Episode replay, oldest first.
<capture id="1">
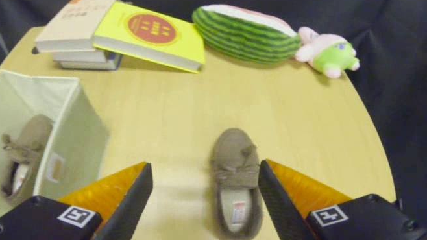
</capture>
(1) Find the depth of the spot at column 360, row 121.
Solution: 485mm
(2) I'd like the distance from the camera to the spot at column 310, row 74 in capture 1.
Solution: 567mm
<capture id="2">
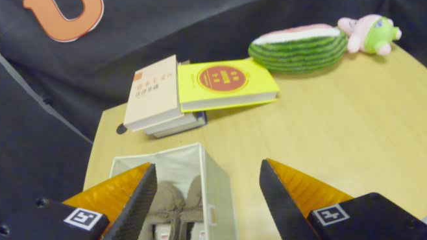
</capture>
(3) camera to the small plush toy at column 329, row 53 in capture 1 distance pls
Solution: 508mm
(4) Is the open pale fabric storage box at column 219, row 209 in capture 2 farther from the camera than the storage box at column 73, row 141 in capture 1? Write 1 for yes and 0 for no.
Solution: 1
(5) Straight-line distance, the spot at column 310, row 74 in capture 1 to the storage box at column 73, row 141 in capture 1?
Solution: 606mm
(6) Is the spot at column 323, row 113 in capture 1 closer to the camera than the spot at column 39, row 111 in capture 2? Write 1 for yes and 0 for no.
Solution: 1
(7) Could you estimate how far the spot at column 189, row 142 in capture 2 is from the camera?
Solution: 578mm
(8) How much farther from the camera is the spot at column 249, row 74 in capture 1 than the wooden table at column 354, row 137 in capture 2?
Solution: 125mm
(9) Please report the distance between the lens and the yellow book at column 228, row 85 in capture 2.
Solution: 561mm
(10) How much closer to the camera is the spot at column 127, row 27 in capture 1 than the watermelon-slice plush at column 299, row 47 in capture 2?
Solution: 84mm
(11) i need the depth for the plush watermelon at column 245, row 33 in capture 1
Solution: 471mm
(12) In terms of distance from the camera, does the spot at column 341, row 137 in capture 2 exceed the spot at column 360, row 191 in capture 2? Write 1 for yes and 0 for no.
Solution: 1
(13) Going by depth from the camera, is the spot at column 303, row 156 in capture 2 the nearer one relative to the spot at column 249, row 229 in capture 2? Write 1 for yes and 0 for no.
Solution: 0
